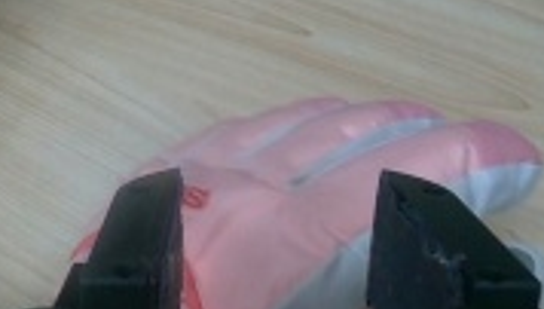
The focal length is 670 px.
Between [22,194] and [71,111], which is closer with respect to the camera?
[22,194]

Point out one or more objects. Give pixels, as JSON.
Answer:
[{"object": "pink glove", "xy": [331, 178]}]

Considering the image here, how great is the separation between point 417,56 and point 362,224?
0.162 meters

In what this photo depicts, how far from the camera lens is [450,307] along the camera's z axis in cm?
7.7

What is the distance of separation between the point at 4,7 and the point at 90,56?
0.195 feet

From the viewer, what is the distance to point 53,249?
0.247 metres

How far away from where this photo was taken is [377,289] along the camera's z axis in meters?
0.103

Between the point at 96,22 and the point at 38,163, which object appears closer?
the point at 38,163

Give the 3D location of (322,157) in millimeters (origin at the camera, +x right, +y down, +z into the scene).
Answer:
(13, 1, 180)

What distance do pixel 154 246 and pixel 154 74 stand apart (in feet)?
0.735

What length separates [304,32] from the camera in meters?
0.310

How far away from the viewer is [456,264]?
79 millimetres

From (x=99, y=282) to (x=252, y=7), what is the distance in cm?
26.0

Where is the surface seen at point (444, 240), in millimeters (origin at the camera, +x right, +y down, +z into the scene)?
(21, 11, 84)

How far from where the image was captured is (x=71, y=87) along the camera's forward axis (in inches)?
11.56

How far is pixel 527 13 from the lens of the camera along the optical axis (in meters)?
0.312

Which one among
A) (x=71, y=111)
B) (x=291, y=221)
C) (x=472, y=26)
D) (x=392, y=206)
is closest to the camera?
(x=392, y=206)

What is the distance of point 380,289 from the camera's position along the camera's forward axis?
3.97 inches
